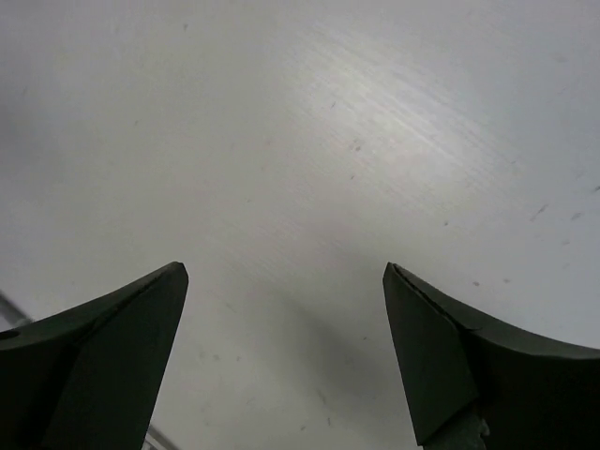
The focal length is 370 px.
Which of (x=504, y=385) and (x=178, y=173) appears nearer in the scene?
(x=504, y=385)

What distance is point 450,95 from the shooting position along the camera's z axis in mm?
278

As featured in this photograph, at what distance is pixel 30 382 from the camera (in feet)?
0.21

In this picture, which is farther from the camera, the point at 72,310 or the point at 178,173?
the point at 178,173

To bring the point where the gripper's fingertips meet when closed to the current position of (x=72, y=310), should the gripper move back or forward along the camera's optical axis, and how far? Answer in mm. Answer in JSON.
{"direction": "back", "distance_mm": 58}

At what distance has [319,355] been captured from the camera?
1.047 feet

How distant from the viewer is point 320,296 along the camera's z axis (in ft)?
1.03

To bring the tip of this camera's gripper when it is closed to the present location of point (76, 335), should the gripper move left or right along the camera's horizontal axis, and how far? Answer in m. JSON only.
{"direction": "left", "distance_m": 0.042}

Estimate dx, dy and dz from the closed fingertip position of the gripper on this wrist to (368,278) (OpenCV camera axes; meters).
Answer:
(0.063, 0.023, 0.154)

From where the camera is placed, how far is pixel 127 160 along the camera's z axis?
34.7cm

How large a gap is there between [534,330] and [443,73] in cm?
20.8

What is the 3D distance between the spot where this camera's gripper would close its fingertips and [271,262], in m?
0.17

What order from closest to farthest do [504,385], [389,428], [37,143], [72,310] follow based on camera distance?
[504,385]
[72,310]
[389,428]
[37,143]

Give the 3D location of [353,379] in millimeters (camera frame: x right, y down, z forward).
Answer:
(46, 127, 314)

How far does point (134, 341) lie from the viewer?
104mm

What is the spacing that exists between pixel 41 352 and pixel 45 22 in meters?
0.42

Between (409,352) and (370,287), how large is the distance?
18.8 cm

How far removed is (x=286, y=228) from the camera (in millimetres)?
317

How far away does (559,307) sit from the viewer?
0.894 feet

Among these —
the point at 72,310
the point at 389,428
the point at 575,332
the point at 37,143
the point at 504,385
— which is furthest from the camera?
the point at 37,143

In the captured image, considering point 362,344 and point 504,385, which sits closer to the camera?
point 504,385

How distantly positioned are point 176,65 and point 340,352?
0.959ft

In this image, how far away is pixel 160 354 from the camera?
0.12 m

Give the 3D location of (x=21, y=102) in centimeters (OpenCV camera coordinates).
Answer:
(-28.5, -13.1, 37.1)

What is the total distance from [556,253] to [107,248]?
392 mm

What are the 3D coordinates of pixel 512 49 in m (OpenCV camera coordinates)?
(0.155, -0.133, 0.265)

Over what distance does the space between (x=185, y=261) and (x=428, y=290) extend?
273 millimetres
